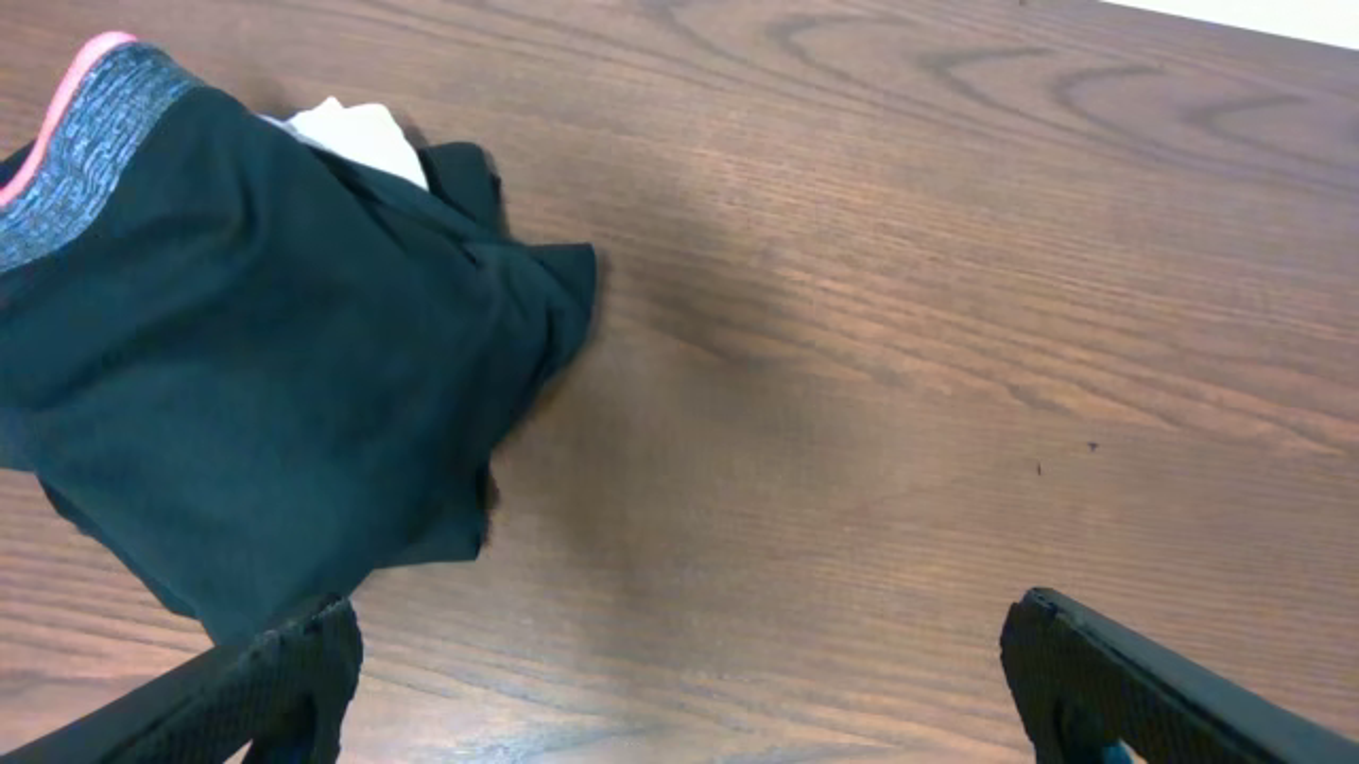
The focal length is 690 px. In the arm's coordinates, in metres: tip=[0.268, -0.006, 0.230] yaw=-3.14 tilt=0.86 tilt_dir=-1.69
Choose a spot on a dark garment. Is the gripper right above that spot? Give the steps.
Dark garment: pixel (289, 336)
Going straight down, the gripper lands at: (609, 657)
Error right in the image ≈ -0.128 m
Error up in the image ≈ 0.108 m
Image right, in the arm's axes = (cos(yaw), sin(yaw)) = (cos(-3.14), sin(-3.14)) = (-1.000, -0.002)
Image up, in the arm's axes = (-sin(yaw), cos(yaw)) = (0.002, -1.000)
Move = error right × image right + error up × image up = -0.128 × (-1.000, -0.002) + 0.108 × (0.002, -1.000) = (0.128, -0.108) m
Target = tip + move = (0.268, -0.006) + (0.128, -0.108) = (0.396, -0.114) m
Distance to move = √(0.128² + (-0.108)²) = 0.167 m
Lined up (within 0.02 m)? 0.167 ≥ 0.02, so no
